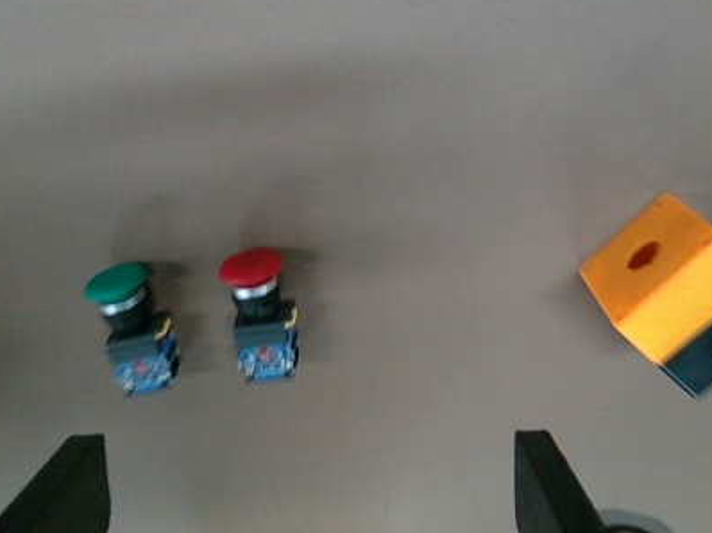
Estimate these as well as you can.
Is the orange square block located at 684,288 within a radius of 60 centimeters around the gripper fingertips? Yep.
